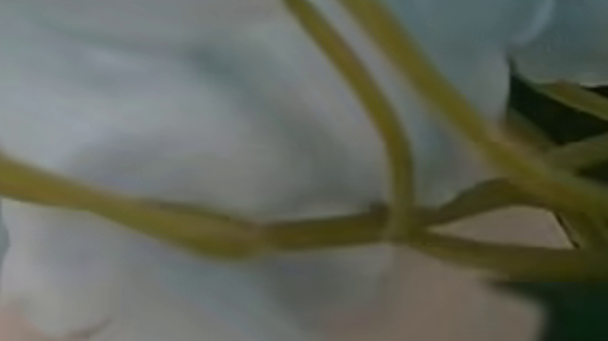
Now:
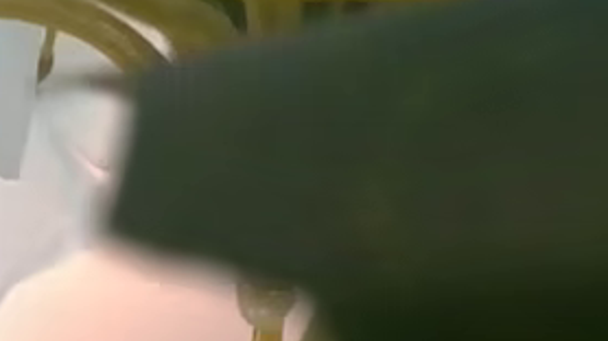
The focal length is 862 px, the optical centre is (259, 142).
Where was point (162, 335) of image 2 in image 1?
out of view
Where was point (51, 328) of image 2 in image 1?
out of view
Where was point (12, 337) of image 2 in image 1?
out of view
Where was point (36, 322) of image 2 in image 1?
out of view
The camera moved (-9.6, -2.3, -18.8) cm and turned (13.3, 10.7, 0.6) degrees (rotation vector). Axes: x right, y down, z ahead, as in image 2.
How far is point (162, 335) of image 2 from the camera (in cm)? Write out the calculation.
Match in image 1: out of view, so can't triangulate
Depth by eye ≈ 28.3 cm
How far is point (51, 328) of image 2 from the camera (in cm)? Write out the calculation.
Match in image 1: out of view, so can't triangulate
Depth by eye ≈ 27.9 cm
